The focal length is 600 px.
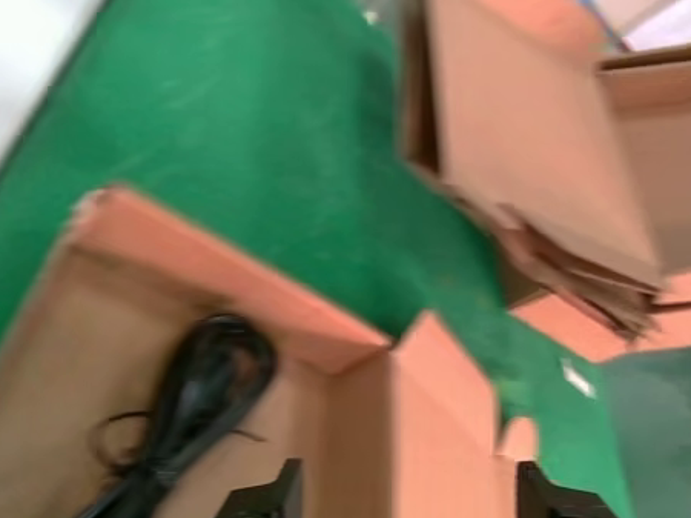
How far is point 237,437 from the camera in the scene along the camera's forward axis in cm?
33.0

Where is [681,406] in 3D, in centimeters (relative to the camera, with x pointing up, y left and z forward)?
(-71.9, -163.2, 278.7)

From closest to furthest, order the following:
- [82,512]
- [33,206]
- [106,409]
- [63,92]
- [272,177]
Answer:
[82,512] < [106,409] < [33,206] < [63,92] < [272,177]

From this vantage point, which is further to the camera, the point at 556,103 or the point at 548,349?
the point at 548,349

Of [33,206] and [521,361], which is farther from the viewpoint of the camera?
[521,361]

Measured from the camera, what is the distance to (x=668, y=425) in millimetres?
2577

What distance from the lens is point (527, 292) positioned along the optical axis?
612 mm

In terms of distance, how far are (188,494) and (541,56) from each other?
1.702 ft

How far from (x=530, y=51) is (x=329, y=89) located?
210 millimetres

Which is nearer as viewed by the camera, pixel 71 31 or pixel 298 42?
pixel 71 31

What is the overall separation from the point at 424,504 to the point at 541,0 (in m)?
0.505

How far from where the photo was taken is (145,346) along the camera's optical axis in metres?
0.301

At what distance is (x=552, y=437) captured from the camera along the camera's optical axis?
565 mm

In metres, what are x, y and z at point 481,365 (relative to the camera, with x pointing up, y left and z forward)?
(-0.095, -0.122, 0.531)

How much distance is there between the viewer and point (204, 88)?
43.2 cm

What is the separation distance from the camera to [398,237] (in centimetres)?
52.5

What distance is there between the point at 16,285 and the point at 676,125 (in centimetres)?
67.0

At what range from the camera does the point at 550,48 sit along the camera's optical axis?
623 mm

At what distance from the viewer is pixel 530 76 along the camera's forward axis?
55.3cm

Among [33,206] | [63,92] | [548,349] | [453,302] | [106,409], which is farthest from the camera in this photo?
[548,349]

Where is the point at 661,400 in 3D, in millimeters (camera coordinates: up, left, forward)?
(-651, -1450, 2643)

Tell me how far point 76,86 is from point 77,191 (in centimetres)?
7.2

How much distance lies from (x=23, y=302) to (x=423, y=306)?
0.998 feet
